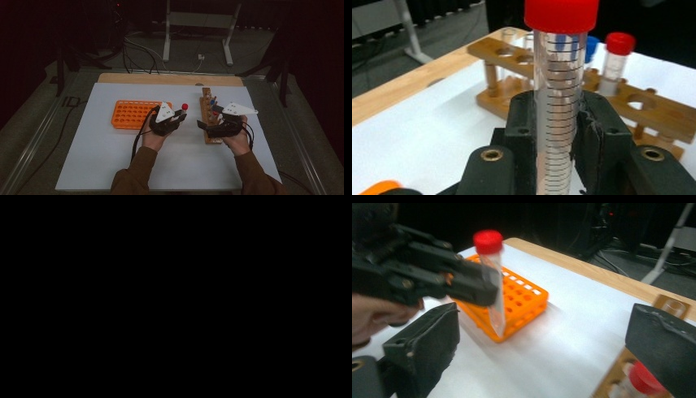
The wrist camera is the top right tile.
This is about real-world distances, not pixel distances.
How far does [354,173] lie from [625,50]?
0.939ft

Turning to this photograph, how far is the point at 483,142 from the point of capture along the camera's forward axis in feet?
0.99

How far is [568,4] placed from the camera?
0.06 m

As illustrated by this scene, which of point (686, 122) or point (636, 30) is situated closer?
point (686, 122)

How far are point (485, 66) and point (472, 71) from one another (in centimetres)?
11.6

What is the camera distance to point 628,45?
0.20 meters

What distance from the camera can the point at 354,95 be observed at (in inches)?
58.54

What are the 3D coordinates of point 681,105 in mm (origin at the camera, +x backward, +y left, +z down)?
(-207, -126, 6)

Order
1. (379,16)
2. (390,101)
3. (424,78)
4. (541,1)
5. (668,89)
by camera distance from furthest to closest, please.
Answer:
(379,16) → (424,78) → (390,101) → (668,89) → (541,1)

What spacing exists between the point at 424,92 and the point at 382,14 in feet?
4.73

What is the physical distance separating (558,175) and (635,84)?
0.32 meters

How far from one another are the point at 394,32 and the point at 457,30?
1.569 ft

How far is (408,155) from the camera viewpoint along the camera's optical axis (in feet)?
0.95

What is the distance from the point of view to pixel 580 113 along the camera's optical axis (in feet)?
0.28

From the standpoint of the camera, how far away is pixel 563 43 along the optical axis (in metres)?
0.07

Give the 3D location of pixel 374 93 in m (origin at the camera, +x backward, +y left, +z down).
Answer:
(-0.425, 0.236, -0.007)

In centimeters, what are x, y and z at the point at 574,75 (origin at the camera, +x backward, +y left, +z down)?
(-7.5, -1.4, -0.6)

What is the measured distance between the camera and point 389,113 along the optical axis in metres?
0.35

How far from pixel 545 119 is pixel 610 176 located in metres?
0.03

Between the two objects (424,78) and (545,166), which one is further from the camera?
(424,78)

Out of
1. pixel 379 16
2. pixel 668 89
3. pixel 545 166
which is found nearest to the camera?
pixel 545 166

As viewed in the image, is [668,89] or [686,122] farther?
[668,89]

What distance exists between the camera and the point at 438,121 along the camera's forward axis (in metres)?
0.33
